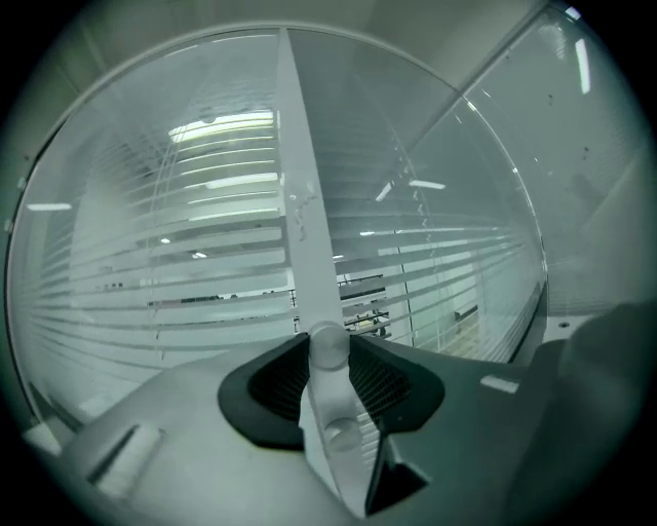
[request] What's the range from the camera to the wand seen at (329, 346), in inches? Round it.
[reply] 4 inches
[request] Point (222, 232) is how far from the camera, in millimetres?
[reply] 128 millimetres
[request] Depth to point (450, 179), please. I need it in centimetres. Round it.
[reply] 24 centimetres
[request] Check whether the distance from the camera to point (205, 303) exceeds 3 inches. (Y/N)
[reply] Y
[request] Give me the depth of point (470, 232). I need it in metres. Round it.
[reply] 0.23 metres
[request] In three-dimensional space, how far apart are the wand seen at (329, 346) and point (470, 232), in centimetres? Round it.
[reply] 32 centimetres
